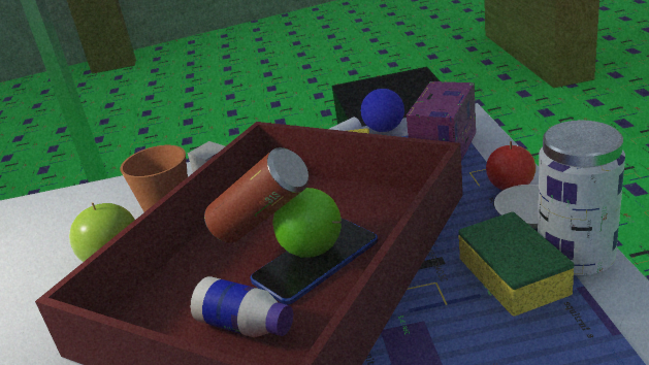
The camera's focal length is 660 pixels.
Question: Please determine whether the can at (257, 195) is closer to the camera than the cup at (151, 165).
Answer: yes

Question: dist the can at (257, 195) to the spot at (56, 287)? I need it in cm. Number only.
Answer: 22.0

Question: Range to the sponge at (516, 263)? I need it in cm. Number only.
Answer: 64.2

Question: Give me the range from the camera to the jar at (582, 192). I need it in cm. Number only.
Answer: 61.5

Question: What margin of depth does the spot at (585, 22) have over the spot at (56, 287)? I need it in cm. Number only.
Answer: 198.1

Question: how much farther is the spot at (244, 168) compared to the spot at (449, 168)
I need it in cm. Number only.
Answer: 14.0

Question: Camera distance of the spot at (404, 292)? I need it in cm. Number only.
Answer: 68.9

